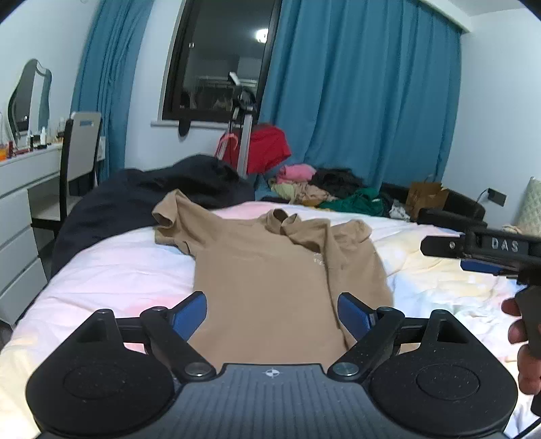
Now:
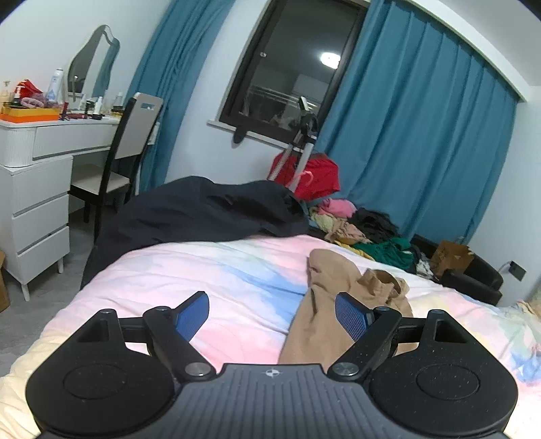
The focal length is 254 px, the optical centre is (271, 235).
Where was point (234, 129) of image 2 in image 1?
[177, 123]
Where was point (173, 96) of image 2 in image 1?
[113, 108]
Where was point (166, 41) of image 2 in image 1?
[95, 57]
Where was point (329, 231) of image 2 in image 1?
[292, 197]
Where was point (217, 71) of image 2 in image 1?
[150, 72]
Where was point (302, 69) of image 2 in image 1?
[235, 50]
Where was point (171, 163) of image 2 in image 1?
hidden
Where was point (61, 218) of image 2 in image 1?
[31, 252]
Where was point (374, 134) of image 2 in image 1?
[317, 94]
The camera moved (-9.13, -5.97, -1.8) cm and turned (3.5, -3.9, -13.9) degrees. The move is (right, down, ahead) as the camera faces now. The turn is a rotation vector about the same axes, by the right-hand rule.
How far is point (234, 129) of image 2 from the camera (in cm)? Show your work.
Match in image 1: (177, 123)
Lens distortion: too large to triangulate
Estimated depth ~ 169.0 cm
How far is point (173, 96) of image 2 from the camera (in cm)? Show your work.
Match in image 1: (113, 108)
Lens distortion: too large to triangulate
Estimated depth ~ 153.7 cm
